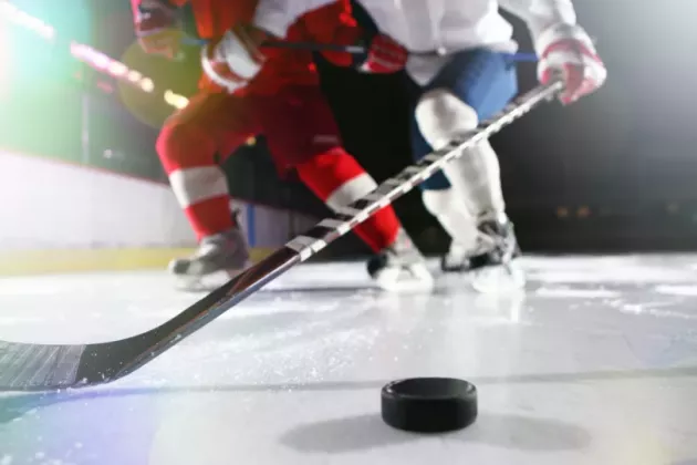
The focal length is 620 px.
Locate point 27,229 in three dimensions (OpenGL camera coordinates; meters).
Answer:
(-0.96, 0.01, -1.86)

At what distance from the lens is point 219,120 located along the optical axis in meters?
1.57

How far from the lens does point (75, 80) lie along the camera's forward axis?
5.88 feet

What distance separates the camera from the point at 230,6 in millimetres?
1572

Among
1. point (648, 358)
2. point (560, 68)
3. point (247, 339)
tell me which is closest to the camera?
point (648, 358)

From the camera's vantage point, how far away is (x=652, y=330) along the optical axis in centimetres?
94

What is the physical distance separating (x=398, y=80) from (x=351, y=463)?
1.38 metres

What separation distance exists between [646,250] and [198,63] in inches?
69.7

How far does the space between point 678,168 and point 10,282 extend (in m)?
2.11

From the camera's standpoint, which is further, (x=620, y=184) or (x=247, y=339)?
(x=620, y=184)

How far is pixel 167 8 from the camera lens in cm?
158

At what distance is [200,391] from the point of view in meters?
0.66

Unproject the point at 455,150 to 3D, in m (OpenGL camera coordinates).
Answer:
(0.17, 0.13, -1.02)

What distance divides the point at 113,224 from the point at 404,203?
92cm

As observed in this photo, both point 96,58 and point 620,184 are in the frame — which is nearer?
point 96,58

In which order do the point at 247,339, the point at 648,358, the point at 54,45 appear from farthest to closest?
the point at 54,45
the point at 247,339
the point at 648,358

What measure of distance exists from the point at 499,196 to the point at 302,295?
1.78ft

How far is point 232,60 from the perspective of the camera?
1.55 m

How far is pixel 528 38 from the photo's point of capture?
5.12 feet

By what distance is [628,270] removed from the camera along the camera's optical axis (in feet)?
6.27

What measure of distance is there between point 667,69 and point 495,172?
0.81 meters

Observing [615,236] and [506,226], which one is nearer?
[506,226]

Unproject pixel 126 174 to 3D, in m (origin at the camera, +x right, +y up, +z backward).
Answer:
(-0.66, 0.17, -1.86)
